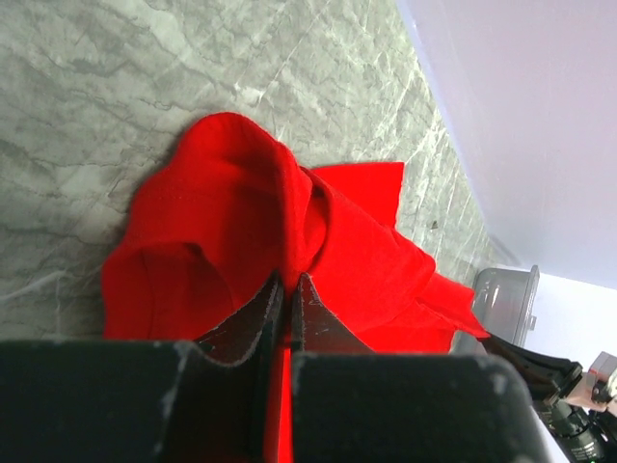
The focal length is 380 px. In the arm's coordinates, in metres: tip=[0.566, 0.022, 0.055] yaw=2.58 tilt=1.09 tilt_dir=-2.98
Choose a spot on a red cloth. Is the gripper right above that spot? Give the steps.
Red cloth: at (232, 212)
Where the gripper would land: (254, 268)
Error right in the image ≈ -0.005 m
Error up in the image ≈ 0.024 m
Image right, in the arm's axes = (cos(yaw), sin(yaw)) = (cos(2.58), sin(2.58)) = (-0.846, 0.533)
Image up, in the arm's axes = (-sin(yaw), cos(yaw)) = (-0.533, -0.846)
Move = error right · image right + error up · image up = -0.005 · (-0.846, 0.533) + 0.024 · (-0.533, -0.846) = (-0.009, -0.023) m
Goal = tip + move = (0.566, 0.022) + (-0.009, -0.023) = (0.557, -0.001) m
Distance to move = √((-0.009)² + (-0.023)²) = 0.025 m
Lined up (within 0.02 m)? 0.025 ≥ 0.02, so no
